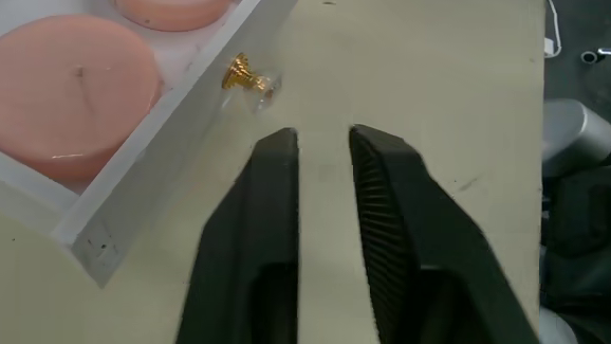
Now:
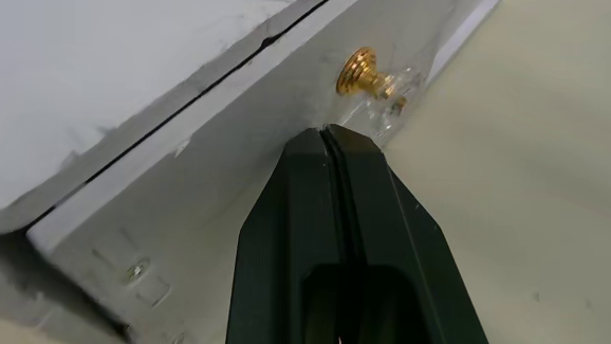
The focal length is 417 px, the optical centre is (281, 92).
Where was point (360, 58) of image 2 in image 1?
moved
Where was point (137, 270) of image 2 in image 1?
on the gripper
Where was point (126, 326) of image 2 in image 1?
on the gripper
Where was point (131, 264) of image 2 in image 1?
on the gripper
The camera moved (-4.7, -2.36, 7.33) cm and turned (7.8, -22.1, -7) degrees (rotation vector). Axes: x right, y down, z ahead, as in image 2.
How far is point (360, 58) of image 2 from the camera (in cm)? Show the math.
Match in image 1: it moved, so can't triangulate
Depth by eye ~ 9.2 cm
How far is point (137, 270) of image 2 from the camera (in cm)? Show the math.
Match in image 1: it moves with the camera, so can't triangulate
Depth by eye ~ 7.0 cm
